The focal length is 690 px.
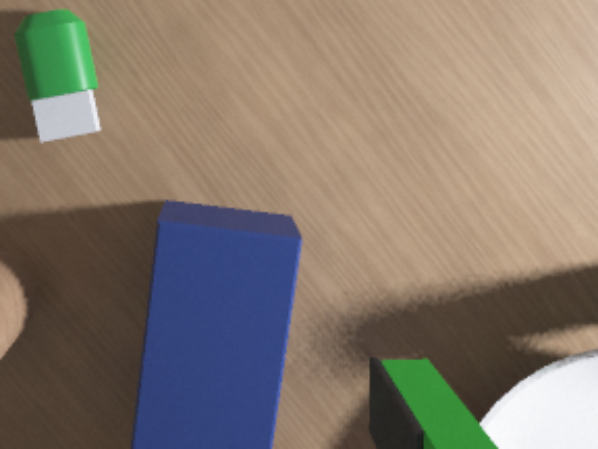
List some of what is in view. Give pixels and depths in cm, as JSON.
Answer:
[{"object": "plug", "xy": [59, 73], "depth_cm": 24.5}, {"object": "block", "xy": [214, 350], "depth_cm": 25.2}]

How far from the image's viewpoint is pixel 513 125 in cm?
29.0

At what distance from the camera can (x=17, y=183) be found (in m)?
0.271

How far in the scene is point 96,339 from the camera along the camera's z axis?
0.950 ft

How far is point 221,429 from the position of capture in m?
0.259

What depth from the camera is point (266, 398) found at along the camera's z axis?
0.258 meters

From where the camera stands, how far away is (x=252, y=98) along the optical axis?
275 millimetres

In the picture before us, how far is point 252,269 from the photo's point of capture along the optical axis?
247 millimetres

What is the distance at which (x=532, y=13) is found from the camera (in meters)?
0.281
